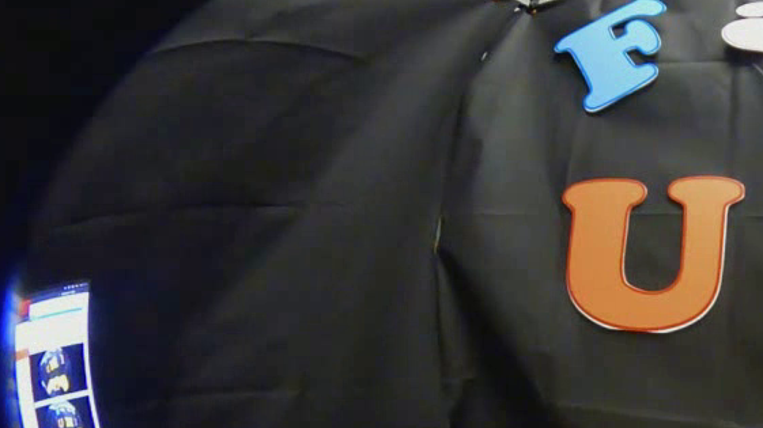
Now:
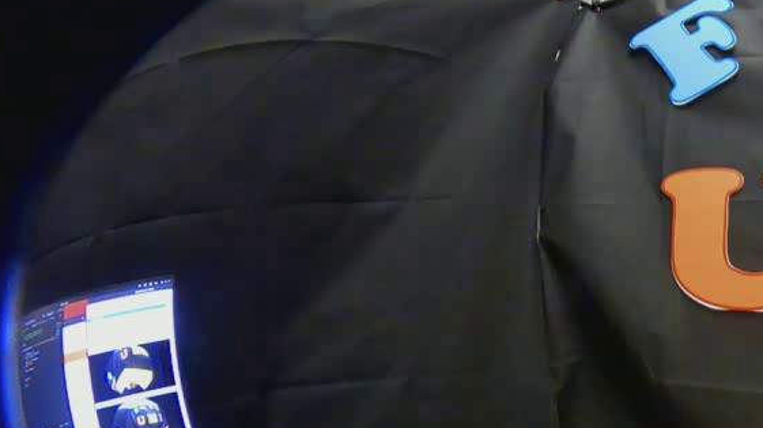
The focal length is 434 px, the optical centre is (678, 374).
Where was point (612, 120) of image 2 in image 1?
[523, 126]
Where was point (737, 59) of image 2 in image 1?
[659, 64]
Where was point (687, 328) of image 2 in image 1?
[580, 347]
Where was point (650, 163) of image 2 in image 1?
[555, 173]
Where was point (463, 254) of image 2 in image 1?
[359, 263]
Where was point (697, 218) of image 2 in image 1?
[595, 231]
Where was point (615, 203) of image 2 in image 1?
[515, 213]
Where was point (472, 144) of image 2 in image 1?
[381, 148]
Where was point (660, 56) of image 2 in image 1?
[581, 60]
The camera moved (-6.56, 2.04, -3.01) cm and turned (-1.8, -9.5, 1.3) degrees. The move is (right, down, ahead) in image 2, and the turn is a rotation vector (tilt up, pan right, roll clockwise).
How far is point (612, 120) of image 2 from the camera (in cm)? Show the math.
Match in image 1: (523, 126)
Lens distortion: too large to triangulate
Estimated depth ≈ 72.8 cm
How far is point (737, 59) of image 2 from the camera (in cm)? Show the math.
Match in image 1: (659, 64)
Lens distortion: too large to triangulate
Estimated depth ≈ 63.6 cm
